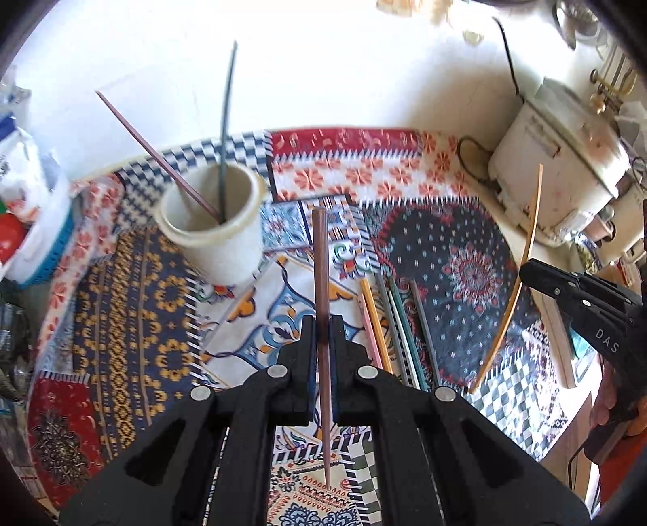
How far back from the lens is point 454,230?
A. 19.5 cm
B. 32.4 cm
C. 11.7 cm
B
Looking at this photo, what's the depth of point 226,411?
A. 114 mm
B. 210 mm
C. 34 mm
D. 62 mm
D
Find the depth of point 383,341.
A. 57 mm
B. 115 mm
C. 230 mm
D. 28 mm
C
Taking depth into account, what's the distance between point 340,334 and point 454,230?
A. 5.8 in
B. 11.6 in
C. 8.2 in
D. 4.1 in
B
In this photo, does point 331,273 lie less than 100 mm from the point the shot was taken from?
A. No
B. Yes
A
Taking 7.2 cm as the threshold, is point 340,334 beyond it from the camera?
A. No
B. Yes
B
